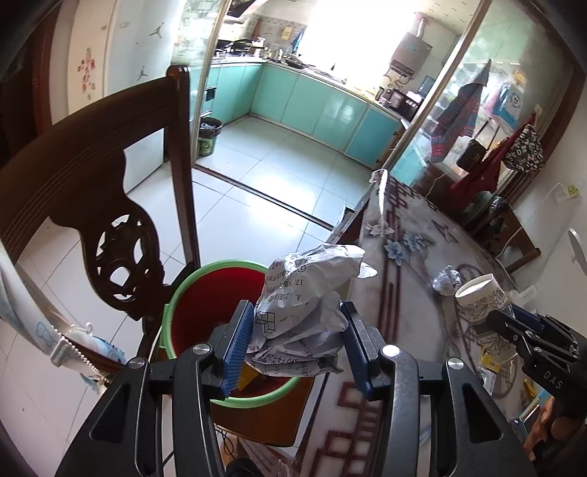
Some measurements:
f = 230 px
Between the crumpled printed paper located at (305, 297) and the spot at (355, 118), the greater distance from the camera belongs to the spot at (355, 118).
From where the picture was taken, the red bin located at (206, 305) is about 41.8 cm away.
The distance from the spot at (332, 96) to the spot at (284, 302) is 259.7 cm.
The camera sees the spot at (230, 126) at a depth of 212.0 cm.
